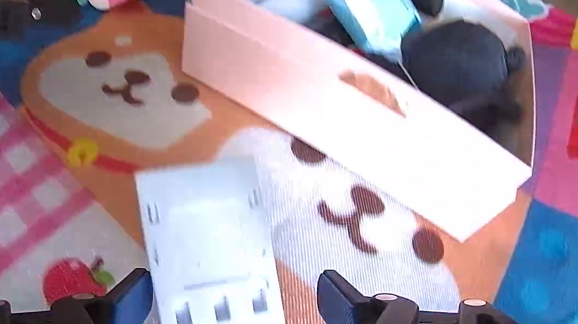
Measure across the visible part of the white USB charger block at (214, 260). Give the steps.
Real span ~ 4.2 cm
Edges: (150, 272), (272, 251)
Span in pixels = sqrt((272 - 150)**2 + (272 - 251)**2) = 124 px
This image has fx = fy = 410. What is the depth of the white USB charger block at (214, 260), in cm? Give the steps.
Distance from the camera = focal length * real span / span in pixels = 410 * 4.2 / 124 = 13.9 cm
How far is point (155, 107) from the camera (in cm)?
22.9
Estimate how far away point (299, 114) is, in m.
0.22
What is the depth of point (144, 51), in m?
0.25
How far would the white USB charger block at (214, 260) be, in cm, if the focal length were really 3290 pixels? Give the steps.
Distance from the camera = focal length * real span / span in pixels = 3290 * 4.2 / 124 = 111.4 cm
